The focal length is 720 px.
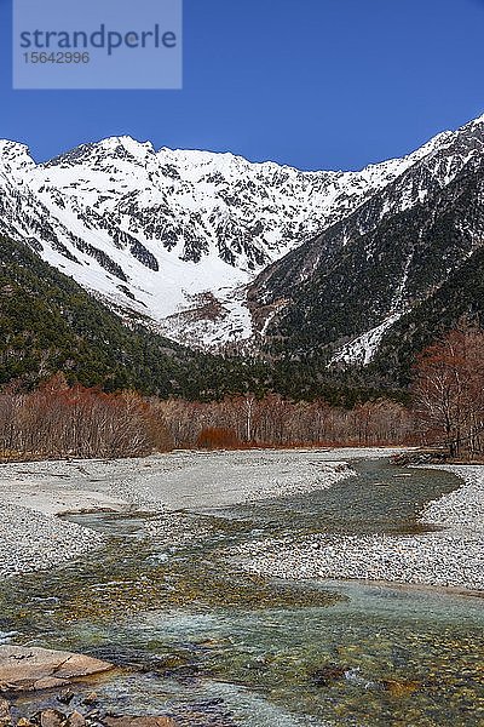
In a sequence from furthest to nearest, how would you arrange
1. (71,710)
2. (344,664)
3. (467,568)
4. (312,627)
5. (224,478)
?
(224,478), (467,568), (312,627), (344,664), (71,710)

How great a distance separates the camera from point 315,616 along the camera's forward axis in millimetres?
17438

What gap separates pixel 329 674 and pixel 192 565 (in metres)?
10.6

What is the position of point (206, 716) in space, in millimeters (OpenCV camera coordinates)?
(-575, 5681, 11547)

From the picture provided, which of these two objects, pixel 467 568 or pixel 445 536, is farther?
pixel 445 536

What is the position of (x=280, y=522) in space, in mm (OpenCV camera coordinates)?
(1774, 7407, 33375)

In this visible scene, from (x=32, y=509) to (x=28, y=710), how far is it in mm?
26487

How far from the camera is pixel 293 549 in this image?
26062 mm

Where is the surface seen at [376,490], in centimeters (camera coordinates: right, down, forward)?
(912, 855, 4847)

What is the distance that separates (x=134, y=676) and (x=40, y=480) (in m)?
47.6

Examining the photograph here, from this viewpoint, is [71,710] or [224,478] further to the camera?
[224,478]

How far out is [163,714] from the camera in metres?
11.6

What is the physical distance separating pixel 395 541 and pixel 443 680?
45.6ft

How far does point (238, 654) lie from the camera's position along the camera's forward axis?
1460 cm

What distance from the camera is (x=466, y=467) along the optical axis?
6775cm

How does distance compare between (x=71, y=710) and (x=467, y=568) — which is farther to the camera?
(x=467, y=568)

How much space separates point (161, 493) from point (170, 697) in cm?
3688

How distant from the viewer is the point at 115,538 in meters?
28.7

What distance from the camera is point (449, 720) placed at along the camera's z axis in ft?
37.0

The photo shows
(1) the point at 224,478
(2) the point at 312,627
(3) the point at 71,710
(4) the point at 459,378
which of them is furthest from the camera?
(4) the point at 459,378

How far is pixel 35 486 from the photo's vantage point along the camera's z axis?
52.1 m

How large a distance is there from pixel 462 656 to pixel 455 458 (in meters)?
63.6

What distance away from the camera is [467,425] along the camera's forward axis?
253 ft
